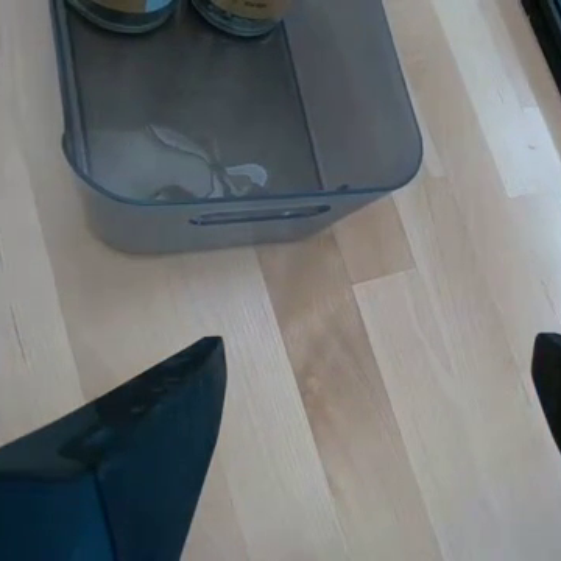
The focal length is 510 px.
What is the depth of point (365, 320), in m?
0.278
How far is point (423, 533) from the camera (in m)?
0.258
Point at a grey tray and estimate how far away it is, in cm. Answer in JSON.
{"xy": [240, 137], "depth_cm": 27.4}
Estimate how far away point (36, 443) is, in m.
0.064
